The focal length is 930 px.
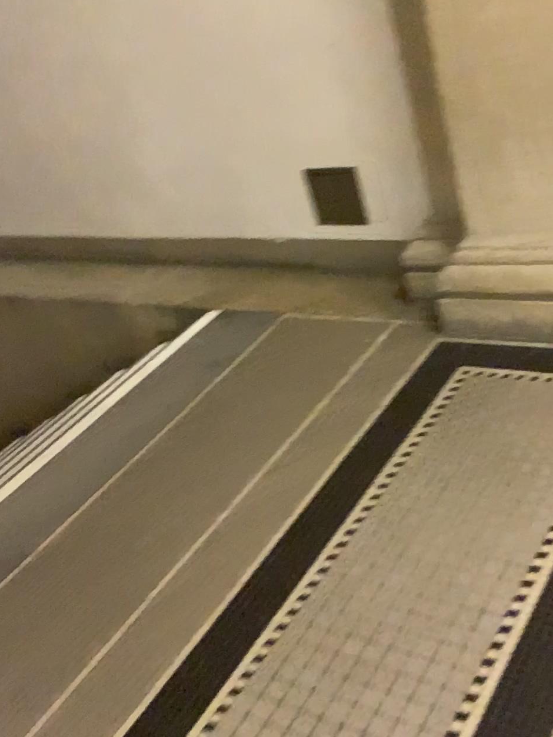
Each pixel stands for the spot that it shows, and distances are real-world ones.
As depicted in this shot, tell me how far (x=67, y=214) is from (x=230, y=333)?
1261 mm

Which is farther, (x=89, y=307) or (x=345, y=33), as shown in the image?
(x=89, y=307)

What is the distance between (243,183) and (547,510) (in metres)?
1.80

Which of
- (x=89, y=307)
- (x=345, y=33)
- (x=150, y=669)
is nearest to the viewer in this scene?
(x=150, y=669)

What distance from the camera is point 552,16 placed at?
6.84 ft

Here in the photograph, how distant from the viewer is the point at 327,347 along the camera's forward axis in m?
2.85

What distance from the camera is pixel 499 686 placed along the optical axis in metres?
1.63

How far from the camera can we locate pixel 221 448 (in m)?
2.53

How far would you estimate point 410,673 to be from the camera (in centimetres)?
171

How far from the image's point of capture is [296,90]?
9.67ft

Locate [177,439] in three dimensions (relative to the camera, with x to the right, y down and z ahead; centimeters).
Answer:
(-28, 20, 264)

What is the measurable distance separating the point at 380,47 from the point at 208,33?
635 millimetres

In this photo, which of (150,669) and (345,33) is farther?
(345,33)

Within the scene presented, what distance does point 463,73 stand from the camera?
2.29m

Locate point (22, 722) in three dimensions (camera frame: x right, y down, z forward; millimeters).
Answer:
(-491, 685, 1887)

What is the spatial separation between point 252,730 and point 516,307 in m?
1.33

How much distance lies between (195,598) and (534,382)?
1.01m

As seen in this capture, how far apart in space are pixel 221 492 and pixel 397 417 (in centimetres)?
48

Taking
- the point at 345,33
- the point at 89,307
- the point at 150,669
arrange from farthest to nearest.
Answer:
the point at 89,307
the point at 345,33
the point at 150,669

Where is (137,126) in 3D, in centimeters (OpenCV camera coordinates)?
(-51, -90, 344)

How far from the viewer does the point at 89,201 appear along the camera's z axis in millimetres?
3851

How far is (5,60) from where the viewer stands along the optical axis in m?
3.65
